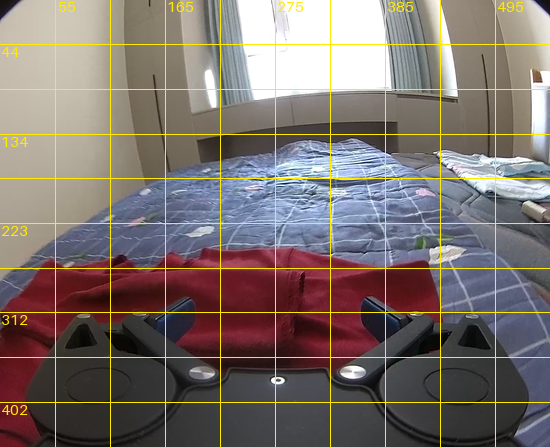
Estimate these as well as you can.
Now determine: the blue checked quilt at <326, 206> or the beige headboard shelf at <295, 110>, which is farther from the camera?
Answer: the beige headboard shelf
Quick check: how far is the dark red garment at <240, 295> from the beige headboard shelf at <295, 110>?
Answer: 5.1 feet
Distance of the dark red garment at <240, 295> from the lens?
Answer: 0.6 feet
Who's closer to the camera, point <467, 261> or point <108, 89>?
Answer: point <467, 261>
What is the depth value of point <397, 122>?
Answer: 4.6 feet
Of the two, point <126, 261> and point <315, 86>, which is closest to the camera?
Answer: point <126, 261>
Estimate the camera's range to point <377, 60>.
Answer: 5.3 feet
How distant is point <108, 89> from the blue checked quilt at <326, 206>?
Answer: 6.2 feet
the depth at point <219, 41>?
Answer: 5.4 feet
